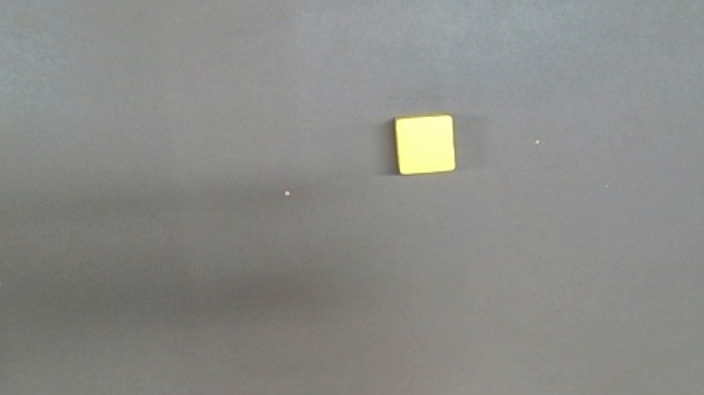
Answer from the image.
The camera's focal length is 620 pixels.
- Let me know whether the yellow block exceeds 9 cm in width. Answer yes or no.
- no
